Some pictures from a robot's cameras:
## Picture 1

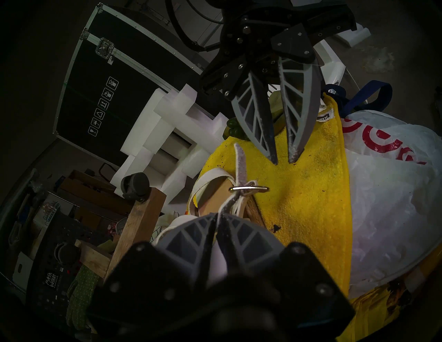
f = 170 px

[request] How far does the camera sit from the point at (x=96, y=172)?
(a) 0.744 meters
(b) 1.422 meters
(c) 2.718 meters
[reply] c
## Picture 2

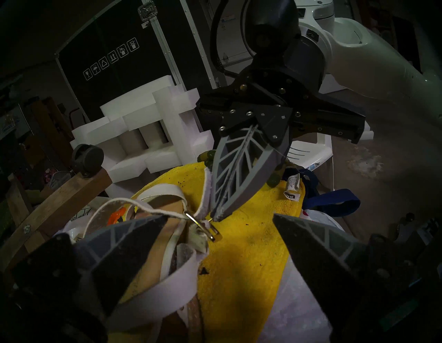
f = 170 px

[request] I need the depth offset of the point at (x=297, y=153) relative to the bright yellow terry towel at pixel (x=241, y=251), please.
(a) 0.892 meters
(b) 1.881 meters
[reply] a
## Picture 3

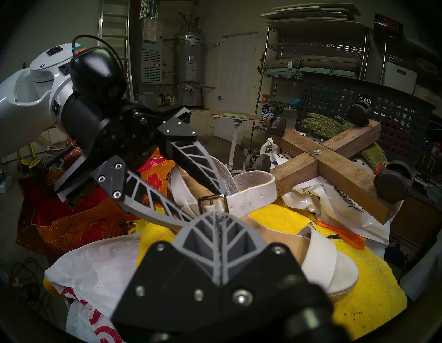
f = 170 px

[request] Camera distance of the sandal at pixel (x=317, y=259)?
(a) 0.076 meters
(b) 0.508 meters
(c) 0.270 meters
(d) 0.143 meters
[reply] d
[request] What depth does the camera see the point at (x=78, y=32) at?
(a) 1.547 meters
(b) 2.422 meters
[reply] a
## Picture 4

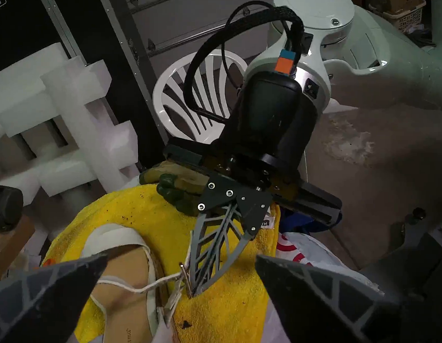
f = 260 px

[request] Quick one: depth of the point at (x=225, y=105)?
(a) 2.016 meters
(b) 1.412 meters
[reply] b
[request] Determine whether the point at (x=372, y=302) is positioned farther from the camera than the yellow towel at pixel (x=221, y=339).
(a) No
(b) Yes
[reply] a
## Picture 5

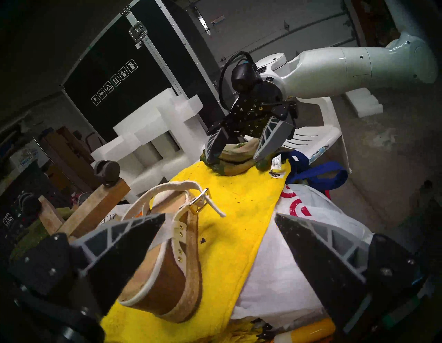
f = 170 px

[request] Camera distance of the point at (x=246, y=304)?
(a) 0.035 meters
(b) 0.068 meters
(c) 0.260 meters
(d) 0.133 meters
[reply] d
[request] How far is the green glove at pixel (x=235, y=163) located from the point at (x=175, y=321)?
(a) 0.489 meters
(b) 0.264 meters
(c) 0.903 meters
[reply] b
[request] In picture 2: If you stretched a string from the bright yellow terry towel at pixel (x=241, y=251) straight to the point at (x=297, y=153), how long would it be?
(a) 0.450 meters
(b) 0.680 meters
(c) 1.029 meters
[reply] c
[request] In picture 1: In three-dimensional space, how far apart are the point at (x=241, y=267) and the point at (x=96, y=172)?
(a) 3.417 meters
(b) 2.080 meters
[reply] a
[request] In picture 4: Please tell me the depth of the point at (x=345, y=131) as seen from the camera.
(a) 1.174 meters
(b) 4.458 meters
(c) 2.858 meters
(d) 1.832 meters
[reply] d
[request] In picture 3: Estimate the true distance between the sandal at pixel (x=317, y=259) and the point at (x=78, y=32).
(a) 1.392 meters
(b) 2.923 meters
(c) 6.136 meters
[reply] b
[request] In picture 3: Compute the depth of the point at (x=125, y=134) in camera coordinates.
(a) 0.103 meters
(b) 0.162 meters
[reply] b
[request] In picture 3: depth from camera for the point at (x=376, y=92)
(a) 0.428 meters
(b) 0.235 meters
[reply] a
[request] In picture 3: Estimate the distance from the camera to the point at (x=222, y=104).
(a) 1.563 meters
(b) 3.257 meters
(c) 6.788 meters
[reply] b
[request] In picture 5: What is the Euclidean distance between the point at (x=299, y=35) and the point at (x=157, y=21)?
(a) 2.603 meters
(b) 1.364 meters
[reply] a
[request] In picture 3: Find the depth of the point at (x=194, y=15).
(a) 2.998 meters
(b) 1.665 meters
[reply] a
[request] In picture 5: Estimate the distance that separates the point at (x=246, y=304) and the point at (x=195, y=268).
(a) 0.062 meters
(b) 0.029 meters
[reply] a
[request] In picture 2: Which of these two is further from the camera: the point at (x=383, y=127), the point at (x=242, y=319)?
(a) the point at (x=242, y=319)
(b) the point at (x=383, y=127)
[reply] b
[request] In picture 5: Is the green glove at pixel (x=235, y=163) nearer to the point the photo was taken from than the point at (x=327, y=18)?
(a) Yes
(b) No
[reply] a
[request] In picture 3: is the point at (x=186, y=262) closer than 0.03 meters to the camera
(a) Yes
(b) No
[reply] b
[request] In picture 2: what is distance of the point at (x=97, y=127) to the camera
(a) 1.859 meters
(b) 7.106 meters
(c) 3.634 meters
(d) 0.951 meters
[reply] d
